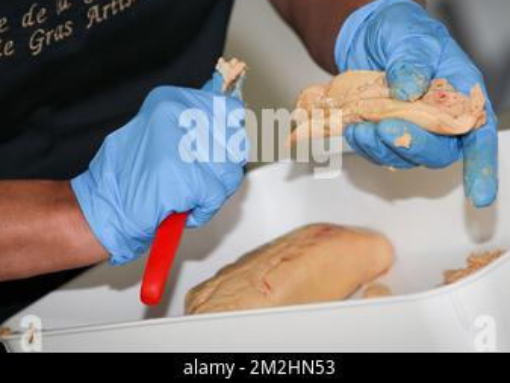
Measure the width of the blue latex glove @ (x=409, y=79) from the image.
A) 11 cm
B) 57 cm
C) 33 cm
D) 20 cm
A)
How long would the raw foie gras lobe @ (x=295, y=270) be if I held it up to a ruler?
A) 34 cm
B) 18 cm
B)
Next: the red knife handle or the raw foie gras lobe @ (x=295, y=270), which is closer to the camera?
A) the red knife handle
B) the raw foie gras lobe
A)
Does the width of the red knife handle exceed 4 cm?
A) No
B) Yes
A)
